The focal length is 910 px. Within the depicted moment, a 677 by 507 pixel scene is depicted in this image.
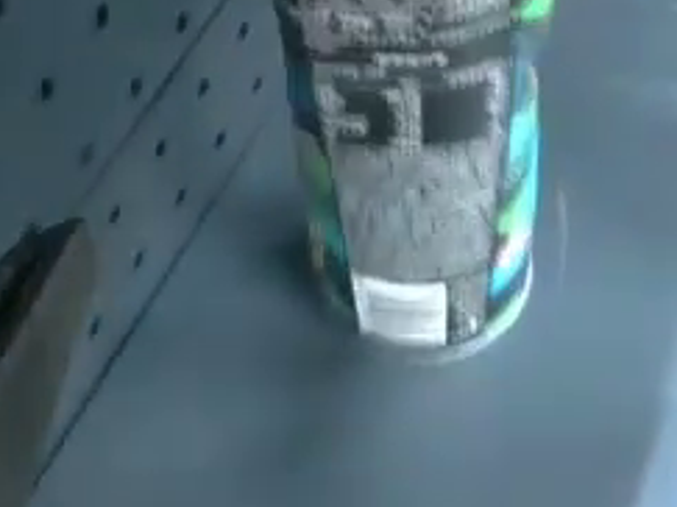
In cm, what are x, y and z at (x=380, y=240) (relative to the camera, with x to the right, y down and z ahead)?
(1.0, -0.3, 21.5)

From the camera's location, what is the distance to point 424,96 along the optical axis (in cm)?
16.9

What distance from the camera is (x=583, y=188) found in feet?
0.974

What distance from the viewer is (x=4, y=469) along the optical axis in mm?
98

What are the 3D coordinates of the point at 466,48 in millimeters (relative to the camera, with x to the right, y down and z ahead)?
(23, -36, 161)

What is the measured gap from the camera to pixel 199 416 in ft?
0.872

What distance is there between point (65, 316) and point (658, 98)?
0.831 ft

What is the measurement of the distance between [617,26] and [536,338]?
136 millimetres

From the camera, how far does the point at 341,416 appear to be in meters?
0.261

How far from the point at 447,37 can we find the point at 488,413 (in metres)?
0.131

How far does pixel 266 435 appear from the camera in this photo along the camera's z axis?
26.0 cm

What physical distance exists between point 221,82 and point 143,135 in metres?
0.041

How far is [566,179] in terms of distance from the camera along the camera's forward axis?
0.300m

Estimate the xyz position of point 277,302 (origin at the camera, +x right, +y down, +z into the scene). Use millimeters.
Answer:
(-19, 16, 284)

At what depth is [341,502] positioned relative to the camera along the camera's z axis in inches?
9.71

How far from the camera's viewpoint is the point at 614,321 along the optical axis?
268 millimetres
